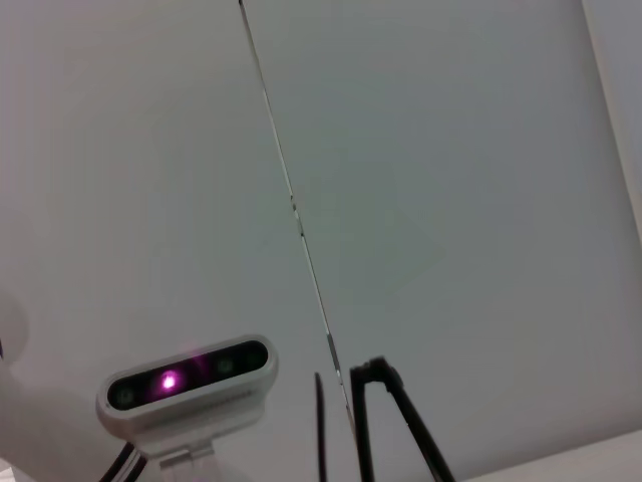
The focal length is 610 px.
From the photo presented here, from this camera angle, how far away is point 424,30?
704 mm

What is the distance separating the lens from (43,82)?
666 millimetres

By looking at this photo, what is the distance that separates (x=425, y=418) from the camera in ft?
2.379

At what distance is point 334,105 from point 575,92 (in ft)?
0.945

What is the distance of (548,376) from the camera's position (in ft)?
2.431

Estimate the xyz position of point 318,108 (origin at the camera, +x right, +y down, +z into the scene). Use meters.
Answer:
(-0.011, -0.153, 0.696)

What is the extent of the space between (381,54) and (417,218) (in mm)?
193

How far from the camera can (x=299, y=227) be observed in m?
0.701

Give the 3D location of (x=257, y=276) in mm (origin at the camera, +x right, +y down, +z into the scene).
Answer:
(-81, 39, 698)

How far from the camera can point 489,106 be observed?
0.717 m

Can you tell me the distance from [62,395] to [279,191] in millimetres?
331

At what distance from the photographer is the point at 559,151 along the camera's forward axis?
2.392 ft

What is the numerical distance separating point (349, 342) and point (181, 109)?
1.077 ft

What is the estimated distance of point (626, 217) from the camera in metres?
0.741

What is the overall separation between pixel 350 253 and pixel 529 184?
0.229 m

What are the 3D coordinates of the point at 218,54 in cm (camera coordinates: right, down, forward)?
(-12.2, -21.0, 68.2)

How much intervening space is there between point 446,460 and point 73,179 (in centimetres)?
53.8

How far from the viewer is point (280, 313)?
703 mm
